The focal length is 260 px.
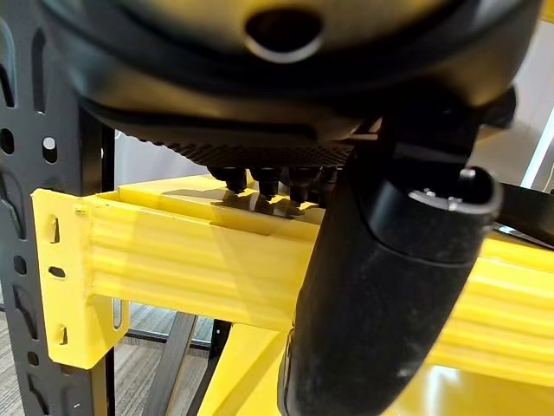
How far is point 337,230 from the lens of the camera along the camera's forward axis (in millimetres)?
73

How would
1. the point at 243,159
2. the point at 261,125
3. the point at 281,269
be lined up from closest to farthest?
the point at 261,125 → the point at 243,159 → the point at 281,269

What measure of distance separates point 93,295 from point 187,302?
0.06 m

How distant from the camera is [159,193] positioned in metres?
0.14

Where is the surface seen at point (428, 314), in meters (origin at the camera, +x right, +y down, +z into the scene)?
(0.036, 0.025, 0.069)

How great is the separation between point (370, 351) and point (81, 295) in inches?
5.86

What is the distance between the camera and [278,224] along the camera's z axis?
0.372 feet

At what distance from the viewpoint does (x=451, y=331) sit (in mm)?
125

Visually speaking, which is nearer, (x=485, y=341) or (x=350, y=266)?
(x=350, y=266)

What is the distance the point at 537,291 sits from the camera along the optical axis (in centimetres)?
11.8

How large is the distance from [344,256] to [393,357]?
33 mm

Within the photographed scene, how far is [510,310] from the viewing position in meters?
0.12

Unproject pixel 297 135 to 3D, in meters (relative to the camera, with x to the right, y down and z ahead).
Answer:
(0.002, -0.020, 0.065)

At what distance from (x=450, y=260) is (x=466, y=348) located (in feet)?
0.32

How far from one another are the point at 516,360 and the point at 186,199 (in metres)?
0.18

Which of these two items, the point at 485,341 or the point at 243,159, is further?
the point at 485,341

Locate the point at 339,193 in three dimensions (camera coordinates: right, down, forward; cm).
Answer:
(1.4, -0.7, 7.3)

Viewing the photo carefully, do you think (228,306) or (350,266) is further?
(228,306)

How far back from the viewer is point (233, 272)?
0.405 feet

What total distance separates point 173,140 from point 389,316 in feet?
0.24

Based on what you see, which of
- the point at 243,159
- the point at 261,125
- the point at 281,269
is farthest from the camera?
the point at 281,269

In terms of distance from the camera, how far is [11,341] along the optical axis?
16.2 cm

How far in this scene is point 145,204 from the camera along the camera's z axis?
137 mm
